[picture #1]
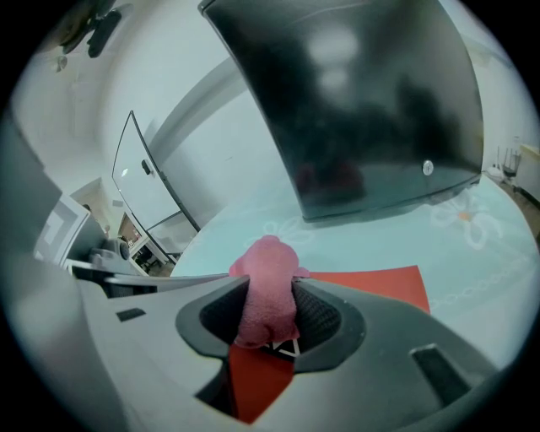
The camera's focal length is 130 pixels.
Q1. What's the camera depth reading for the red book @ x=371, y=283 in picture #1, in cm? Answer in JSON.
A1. {"estimate_cm": 8.5}

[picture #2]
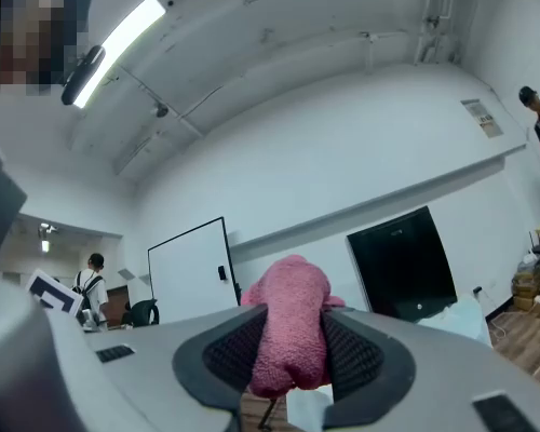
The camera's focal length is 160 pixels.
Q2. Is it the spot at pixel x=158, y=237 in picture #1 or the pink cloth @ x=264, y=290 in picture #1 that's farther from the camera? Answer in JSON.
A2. {"estimate": "spot at pixel x=158, y=237 in picture #1"}

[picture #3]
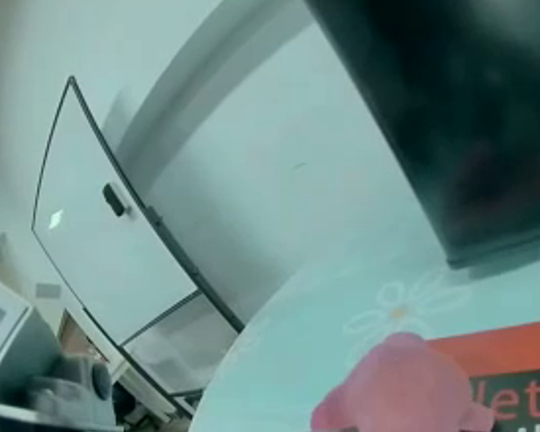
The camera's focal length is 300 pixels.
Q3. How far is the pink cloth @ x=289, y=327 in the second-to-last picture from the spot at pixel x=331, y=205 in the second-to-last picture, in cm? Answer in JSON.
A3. {"estimate_cm": 118.3}

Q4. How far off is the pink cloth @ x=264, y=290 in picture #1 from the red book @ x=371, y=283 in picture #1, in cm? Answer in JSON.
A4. {"estimate_cm": 9.3}

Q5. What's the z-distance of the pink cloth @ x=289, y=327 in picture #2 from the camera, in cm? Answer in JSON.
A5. {"estimate_cm": 8.6}

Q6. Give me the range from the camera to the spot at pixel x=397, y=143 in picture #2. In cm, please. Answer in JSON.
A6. {"estimate_cm": 106.4}

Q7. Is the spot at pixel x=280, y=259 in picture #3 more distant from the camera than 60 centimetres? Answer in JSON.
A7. {"estimate": true}

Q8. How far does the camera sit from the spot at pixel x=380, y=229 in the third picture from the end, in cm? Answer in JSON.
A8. {"estimate_cm": 16.0}

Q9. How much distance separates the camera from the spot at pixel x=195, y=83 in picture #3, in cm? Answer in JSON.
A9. {"estimate_cm": 109.6}

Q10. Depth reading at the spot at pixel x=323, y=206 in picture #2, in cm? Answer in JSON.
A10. {"estimate_cm": 119.2}

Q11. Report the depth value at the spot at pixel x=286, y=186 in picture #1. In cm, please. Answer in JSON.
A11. {"estimate_cm": 48.8}

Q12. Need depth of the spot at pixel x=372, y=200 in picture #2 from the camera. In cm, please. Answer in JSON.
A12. {"estimate_cm": 107.7}

